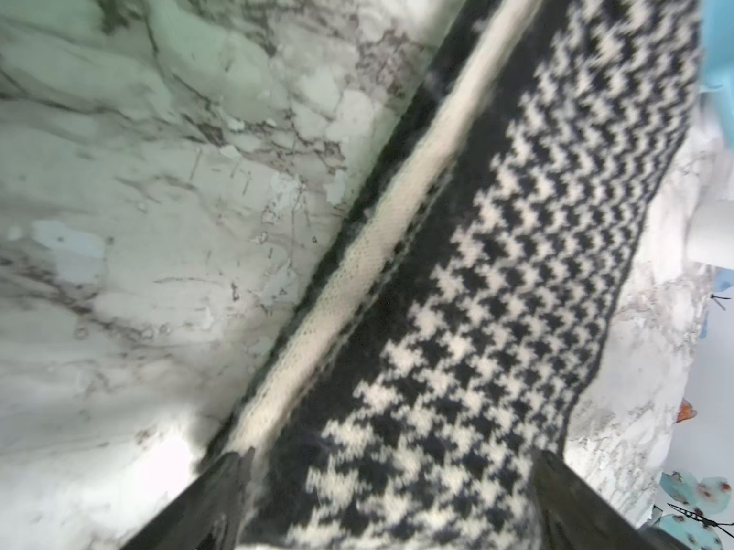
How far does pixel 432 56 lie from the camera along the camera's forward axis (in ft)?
0.474

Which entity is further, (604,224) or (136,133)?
(604,224)

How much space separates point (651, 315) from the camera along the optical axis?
36.0 cm

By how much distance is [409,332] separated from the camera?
5.42 inches

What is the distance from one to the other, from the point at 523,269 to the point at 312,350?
0.117 m

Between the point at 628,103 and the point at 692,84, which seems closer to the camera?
the point at 628,103

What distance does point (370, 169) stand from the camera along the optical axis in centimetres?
13.7

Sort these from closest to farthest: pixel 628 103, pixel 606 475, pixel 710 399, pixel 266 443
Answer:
pixel 266 443 → pixel 628 103 → pixel 606 475 → pixel 710 399

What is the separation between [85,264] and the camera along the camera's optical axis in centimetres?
9.4

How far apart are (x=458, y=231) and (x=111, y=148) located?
4.78 inches

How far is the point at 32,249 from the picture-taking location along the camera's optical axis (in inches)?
3.49

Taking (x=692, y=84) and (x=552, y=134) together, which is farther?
(x=692, y=84)

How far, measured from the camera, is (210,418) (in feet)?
0.385

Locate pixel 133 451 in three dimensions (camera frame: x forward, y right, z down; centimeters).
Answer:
(10.7, -7.5, 5.4)

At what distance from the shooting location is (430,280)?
138mm

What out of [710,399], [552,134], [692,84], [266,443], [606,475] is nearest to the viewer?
[266,443]

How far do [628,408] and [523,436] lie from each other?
11.07 inches

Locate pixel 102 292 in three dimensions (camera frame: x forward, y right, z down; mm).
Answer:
(97, -76, 5)

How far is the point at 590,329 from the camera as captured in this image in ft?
0.706

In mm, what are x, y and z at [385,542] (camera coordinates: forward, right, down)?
(152, 9, 121)

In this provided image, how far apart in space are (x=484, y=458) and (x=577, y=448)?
204 mm

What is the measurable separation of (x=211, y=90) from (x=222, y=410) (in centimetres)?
10.2

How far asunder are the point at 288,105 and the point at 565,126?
0.137 meters
